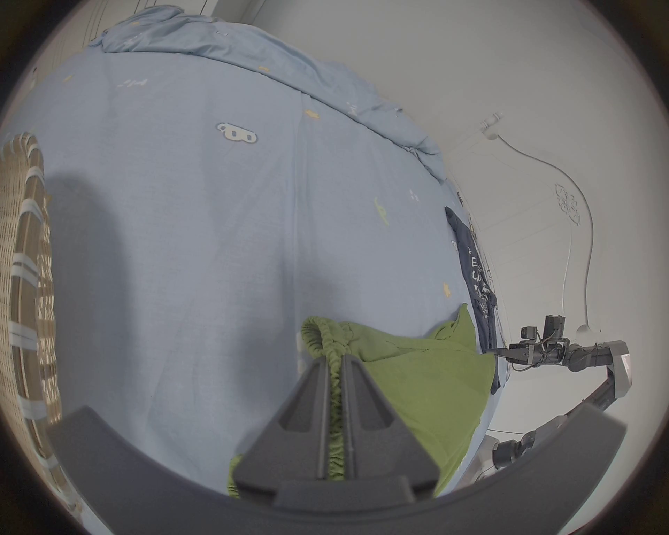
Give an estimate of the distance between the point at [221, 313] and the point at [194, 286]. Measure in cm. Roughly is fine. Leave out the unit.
3

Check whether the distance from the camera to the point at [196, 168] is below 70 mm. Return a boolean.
false

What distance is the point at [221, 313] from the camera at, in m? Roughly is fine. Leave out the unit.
0.11

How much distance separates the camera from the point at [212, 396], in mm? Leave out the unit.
88

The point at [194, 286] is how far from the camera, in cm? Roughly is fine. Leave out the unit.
11

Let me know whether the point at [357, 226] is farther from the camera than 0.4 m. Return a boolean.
false

